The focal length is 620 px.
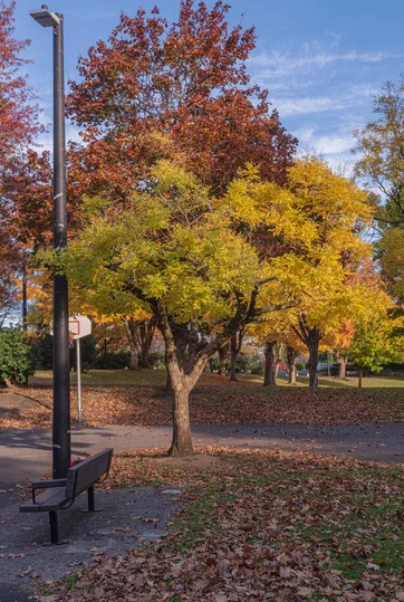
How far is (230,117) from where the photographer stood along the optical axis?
1770 centimetres

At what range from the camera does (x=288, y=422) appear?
58.9 ft

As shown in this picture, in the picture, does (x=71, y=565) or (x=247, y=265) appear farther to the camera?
(x=247, y=265)

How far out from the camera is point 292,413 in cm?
1907

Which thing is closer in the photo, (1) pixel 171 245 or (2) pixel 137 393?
(1) pixel 171 245

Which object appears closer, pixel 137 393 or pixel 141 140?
pixel 141 140

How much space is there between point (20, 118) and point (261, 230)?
43.6 ft

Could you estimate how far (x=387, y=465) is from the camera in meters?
10.7

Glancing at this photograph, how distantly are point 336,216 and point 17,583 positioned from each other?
12676mm

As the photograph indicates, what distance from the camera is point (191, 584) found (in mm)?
4897

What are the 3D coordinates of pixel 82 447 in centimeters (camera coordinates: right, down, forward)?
(-265, 323, 1365)

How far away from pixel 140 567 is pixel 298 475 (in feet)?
15.1

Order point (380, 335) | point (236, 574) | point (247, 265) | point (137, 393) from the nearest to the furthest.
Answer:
point (236, 574), point (247, 265), point (137, 393), point (380, 335)

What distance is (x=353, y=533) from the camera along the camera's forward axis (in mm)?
6145

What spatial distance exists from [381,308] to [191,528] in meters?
10.5

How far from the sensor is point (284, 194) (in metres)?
12.7

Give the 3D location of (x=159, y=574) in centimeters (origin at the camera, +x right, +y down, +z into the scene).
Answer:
(-36, 229, 518)

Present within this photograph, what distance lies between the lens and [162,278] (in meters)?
9.37

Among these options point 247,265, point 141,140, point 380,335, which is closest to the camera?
point 247,265

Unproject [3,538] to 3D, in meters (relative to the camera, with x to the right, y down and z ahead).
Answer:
(-2.18, 2.61, 6.78)

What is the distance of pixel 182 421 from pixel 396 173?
1550 cm

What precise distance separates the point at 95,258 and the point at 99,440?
6767 mm

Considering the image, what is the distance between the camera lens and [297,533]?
620 cm
